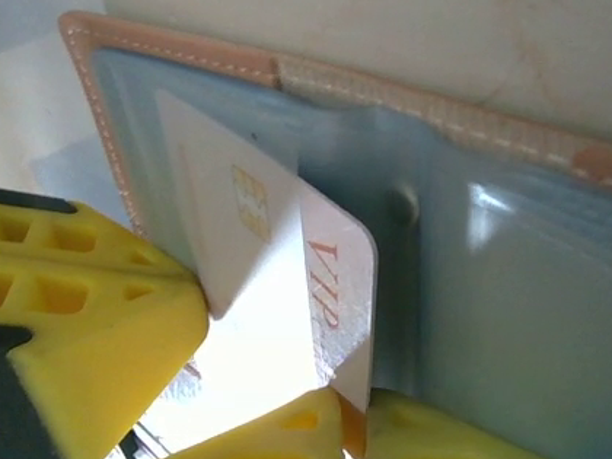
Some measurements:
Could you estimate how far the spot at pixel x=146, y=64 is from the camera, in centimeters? approx. 9.9 cm
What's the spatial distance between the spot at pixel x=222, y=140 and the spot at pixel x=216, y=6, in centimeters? approx. 2.0 cm
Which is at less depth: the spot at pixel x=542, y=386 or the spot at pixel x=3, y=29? the spot at pixel x=542, y=386
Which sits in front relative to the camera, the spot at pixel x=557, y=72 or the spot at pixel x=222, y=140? the spot at pixel x=557, y=72
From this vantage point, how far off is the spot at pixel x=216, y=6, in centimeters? approx. 8.6 cm
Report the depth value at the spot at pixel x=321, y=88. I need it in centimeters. approx. 7.4 cm
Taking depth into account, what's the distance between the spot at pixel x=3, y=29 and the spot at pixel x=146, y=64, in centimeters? approx. 8.2 cm
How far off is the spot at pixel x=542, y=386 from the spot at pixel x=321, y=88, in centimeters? approx. 4.6 cm
